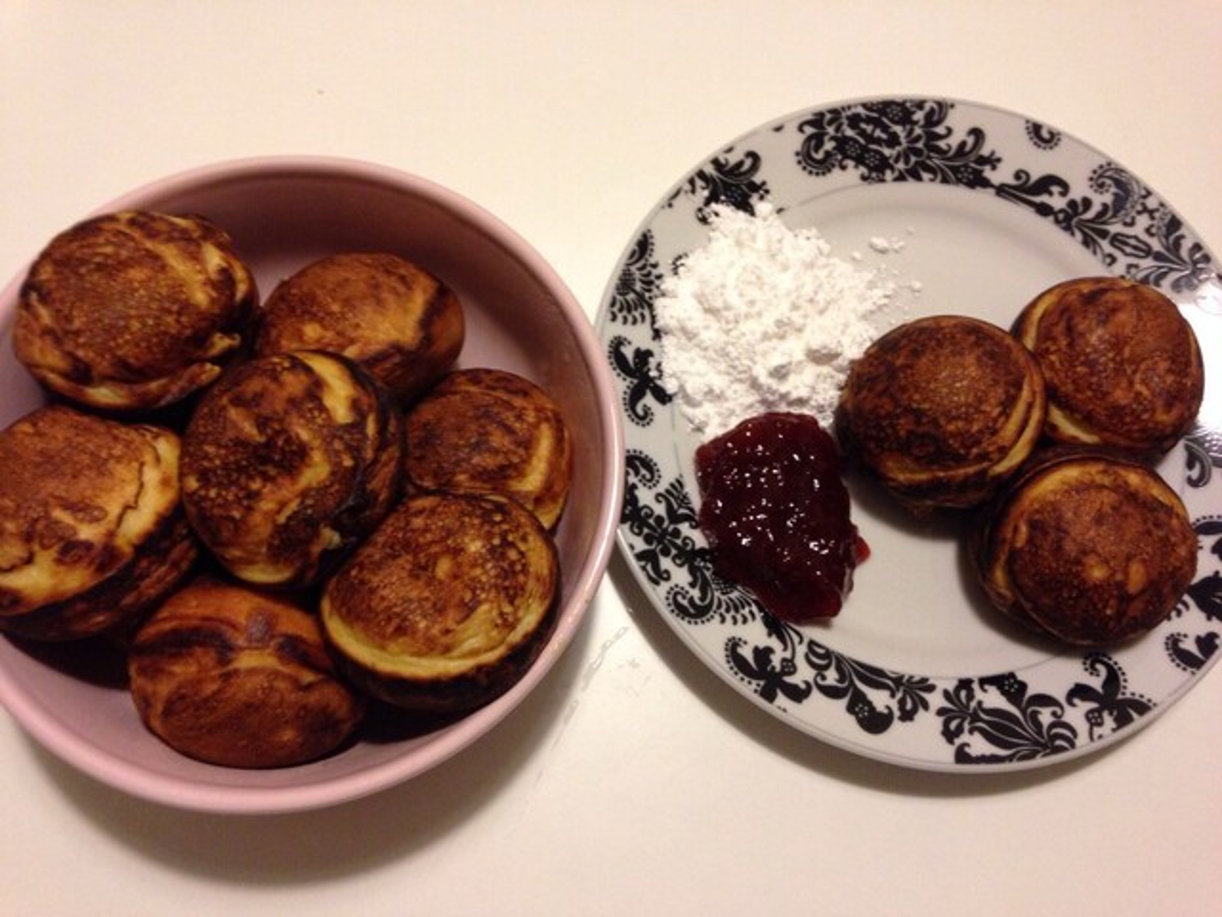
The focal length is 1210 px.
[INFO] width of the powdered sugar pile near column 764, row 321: 7 centimetres
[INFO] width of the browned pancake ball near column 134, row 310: 6 centimetres
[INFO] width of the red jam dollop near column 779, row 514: 4 centimetres
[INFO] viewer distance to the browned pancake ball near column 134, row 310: 27 centimetres
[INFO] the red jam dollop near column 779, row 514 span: 6 centimetres
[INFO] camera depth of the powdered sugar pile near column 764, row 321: 35 centimetres
